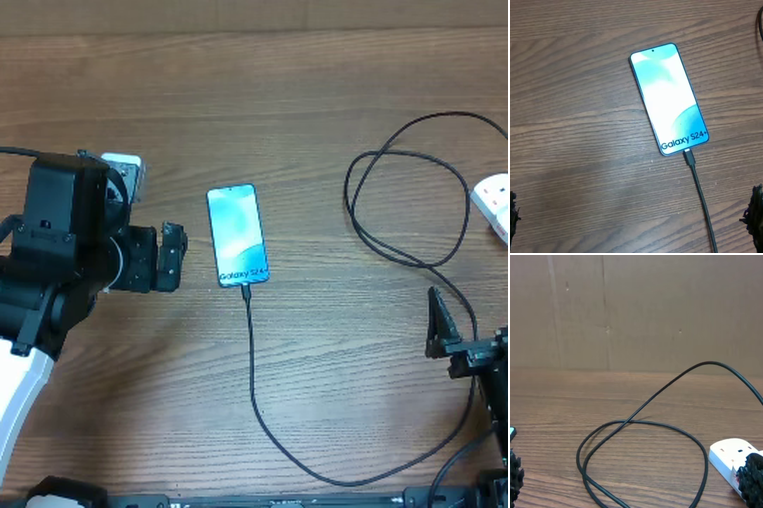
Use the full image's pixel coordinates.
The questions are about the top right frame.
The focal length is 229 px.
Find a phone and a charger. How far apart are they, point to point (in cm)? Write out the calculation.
Phone: pixel (669, 98), depth ≈ 33.1 cm
Charger: pixel (698, 186), depth ≈ 32.2 cm
Offset in the image plane ≈ 13.1 cm
Depth offset = 33.1 - 32.2 = 0.9 cm
Total distance = sqrt(offset in the image plane^2 + depth offset^2) = sqrt(13.1^2 + 0.9^2) = 13.1 cm
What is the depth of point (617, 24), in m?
0.349
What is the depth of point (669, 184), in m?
0.322
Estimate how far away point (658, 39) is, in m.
0.352
